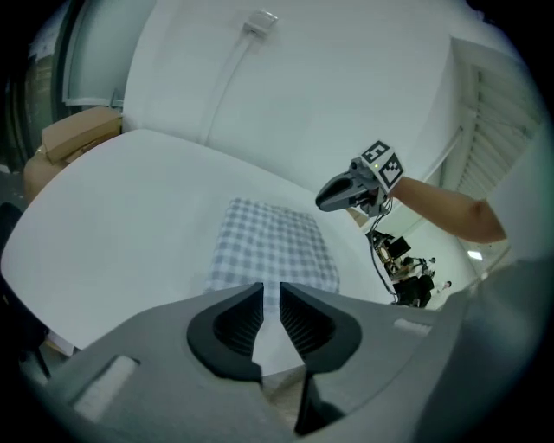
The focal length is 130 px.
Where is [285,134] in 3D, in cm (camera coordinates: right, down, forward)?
(4.9, -37.1, 51.4)

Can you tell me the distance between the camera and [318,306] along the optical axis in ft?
0.210

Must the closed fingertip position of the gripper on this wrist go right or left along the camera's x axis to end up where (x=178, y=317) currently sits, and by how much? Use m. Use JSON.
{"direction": "left", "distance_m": 0.055}

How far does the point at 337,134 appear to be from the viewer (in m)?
0.551

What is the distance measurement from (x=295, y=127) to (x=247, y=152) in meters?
0.240

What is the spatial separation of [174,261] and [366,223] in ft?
5.795

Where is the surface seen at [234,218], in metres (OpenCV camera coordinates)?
(-0.082, -0.001, 0.261)

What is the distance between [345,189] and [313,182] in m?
0.529

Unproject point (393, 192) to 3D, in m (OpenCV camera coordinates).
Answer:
(0.247, -0.055, 0.213)

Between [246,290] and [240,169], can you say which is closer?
[246,290]

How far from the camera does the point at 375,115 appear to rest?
48.0cm

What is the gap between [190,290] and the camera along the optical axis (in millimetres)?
146

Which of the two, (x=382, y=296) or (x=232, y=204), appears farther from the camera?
(x=382, y=296)

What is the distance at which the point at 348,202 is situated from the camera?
0.250 m

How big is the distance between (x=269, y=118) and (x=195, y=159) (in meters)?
0.336

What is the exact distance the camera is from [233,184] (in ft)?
1.144

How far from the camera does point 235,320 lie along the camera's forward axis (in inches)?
2.61

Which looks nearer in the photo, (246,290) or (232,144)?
(246,290)

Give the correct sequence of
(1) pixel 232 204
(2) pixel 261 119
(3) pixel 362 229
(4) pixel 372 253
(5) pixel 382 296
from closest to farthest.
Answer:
(1) pixel 232 204, (5) pixel 382 296, (2) pixel 261 119, (4) pixel 372 253, (3) pixel 362 229

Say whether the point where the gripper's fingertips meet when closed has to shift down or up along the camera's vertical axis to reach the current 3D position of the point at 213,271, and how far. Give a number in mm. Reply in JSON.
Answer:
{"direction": "down", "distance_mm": 24}

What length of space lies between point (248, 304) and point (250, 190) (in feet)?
1.070

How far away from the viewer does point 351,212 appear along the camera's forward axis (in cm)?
109.9

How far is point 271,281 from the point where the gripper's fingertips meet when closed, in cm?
10.8

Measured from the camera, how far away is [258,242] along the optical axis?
0.248 metres

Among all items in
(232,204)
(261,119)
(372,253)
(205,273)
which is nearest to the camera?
(205,273)

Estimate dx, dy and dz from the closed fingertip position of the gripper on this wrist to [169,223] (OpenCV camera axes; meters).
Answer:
(-0.187, -0.046, 0.079)

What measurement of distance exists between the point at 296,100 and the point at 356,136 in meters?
0.388
